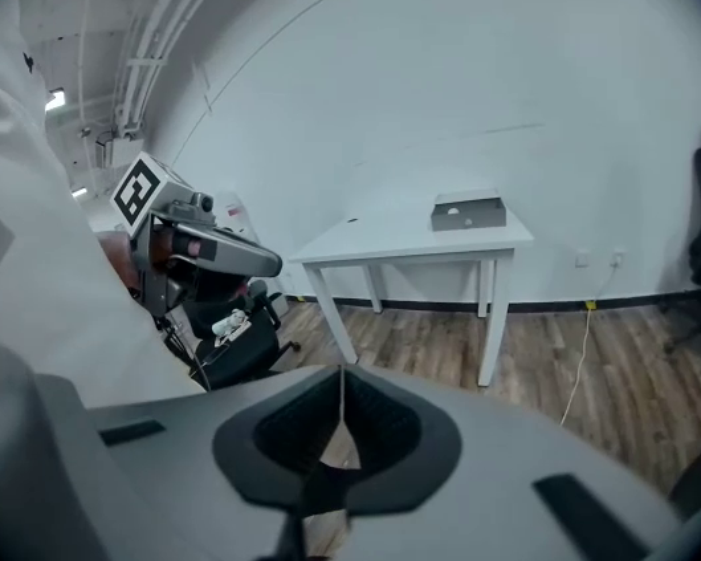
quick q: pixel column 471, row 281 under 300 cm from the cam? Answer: Yes.
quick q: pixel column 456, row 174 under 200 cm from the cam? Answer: Yes.
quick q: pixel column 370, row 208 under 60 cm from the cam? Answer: No.
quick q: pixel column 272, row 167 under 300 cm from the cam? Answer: Yes.
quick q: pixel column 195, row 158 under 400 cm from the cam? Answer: Yes.
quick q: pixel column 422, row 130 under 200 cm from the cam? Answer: Yes.
